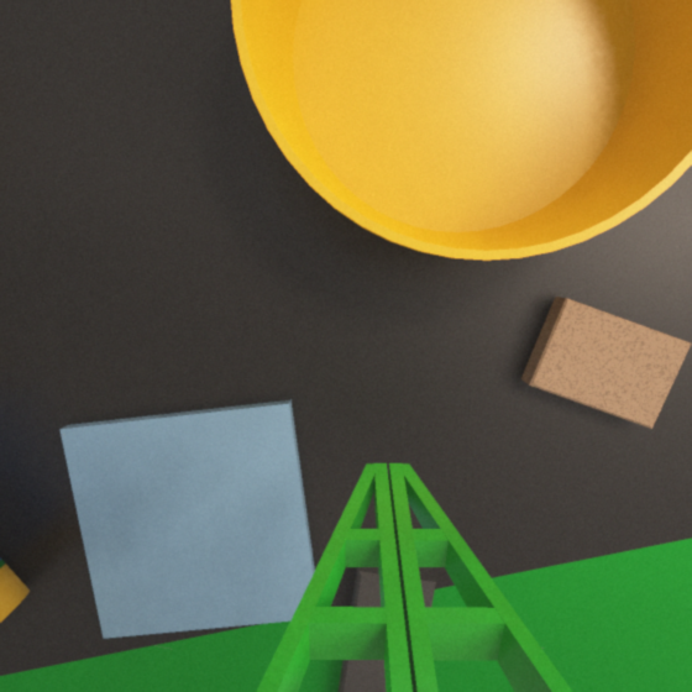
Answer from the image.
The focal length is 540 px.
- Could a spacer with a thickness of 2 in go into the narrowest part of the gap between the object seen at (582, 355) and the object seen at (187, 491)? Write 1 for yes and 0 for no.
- 1
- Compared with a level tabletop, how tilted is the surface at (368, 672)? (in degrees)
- About 0 deg
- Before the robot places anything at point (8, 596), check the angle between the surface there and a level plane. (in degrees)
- About 82 deg
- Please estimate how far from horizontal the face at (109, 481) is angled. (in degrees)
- About 0 deg
